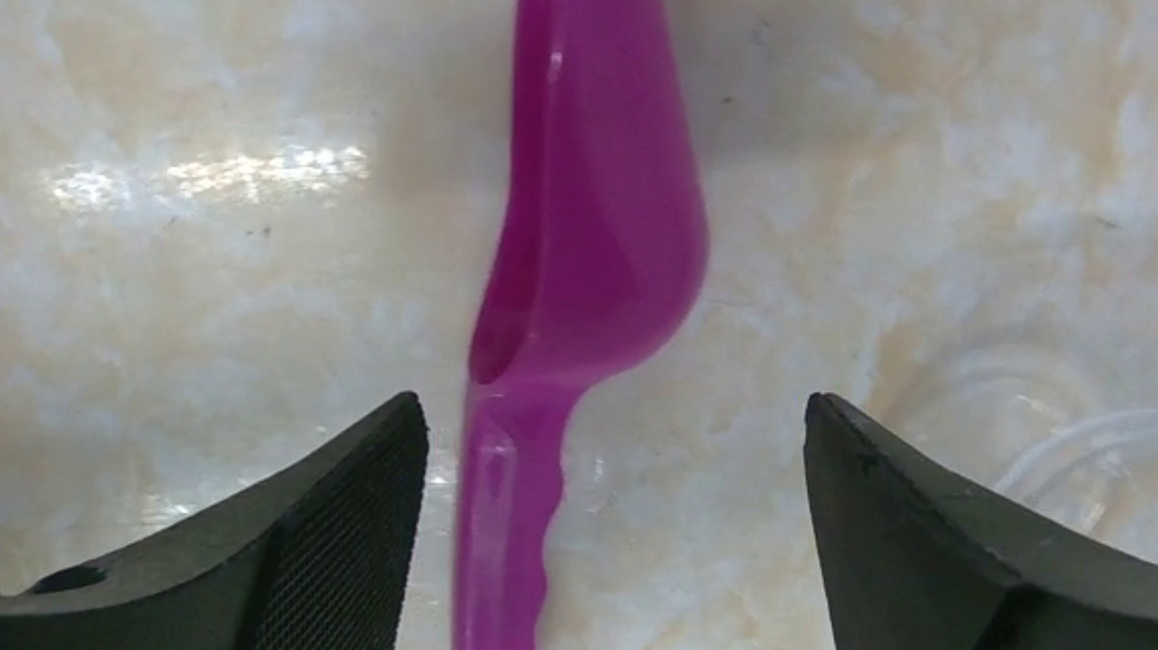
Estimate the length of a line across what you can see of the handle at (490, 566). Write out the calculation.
True size ≈ 2.2 cm
Edges: (456, 562), (544, 574)
Apparent size = √((544 − 456)² + (574 − 562)²) = 89 px
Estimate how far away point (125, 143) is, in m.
0.197
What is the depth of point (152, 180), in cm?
20.0
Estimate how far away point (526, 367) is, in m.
0.171
